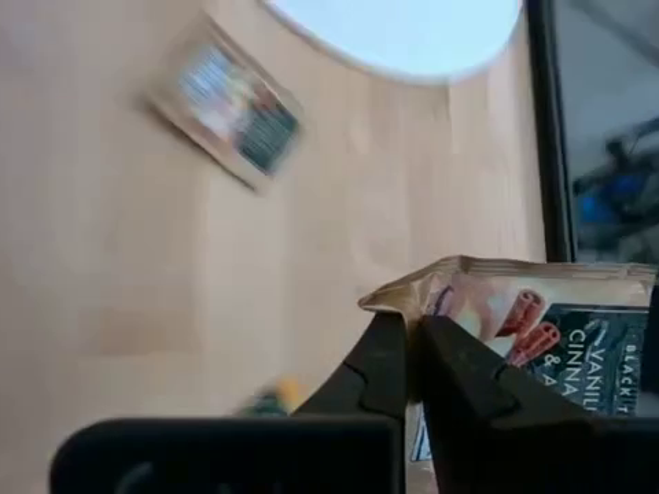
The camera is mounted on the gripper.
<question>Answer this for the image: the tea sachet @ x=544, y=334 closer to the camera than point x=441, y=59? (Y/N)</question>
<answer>Y</answer>
